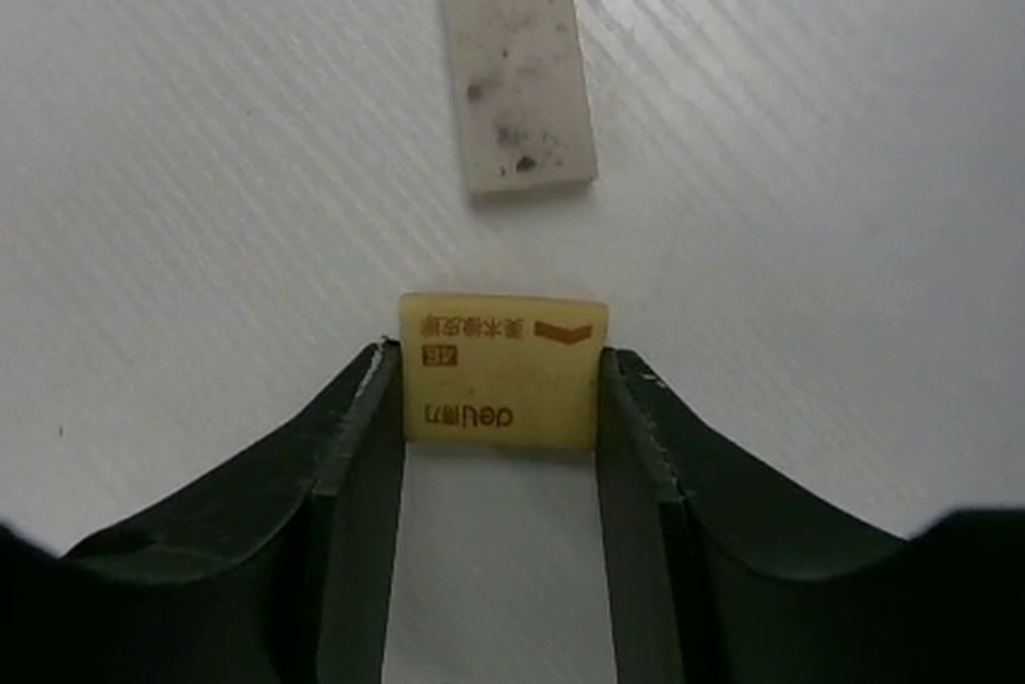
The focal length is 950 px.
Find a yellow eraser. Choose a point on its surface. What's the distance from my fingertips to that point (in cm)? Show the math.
Where the fingertips would meet: at (498, 368), depth ≈ 14.9 cm
Yellow eraser: at (498, 366), depth ≈ 14.1 cm
Forward = object depth - fingertip depth = 14.1 - 14.9 = -0.8 cm
Right of the fingertips ≈ 0.0 cm
Down from the fingertips ≈ -0.1 cm
Distance = √(forward² + right² + down²) = √((-0.8)² + 0.0² + (-0.1)²) = 0.8 cm
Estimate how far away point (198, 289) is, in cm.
15.5
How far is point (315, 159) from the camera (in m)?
0.15
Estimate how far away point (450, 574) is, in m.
0.15
